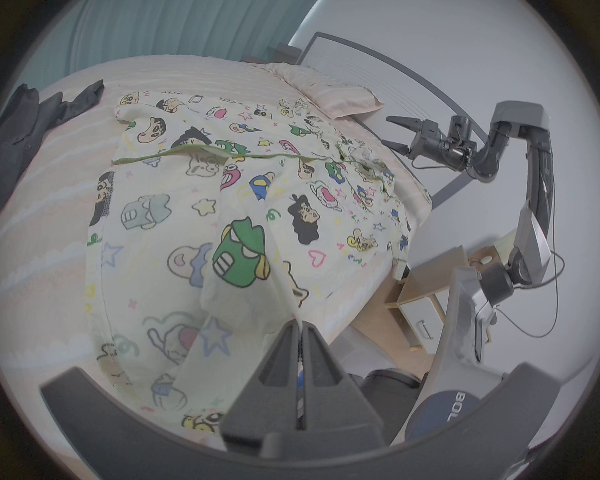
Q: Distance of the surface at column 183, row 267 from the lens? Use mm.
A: Roughly 103 mm
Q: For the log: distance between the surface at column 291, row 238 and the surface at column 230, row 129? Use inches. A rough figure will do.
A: Roughly 8 in
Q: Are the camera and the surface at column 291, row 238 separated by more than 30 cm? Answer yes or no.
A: No
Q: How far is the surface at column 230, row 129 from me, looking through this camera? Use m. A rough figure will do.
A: Roughly 0.21 m
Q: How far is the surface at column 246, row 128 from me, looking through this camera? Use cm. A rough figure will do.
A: Roughly 23 cm
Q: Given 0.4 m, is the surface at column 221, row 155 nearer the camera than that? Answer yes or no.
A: Yes
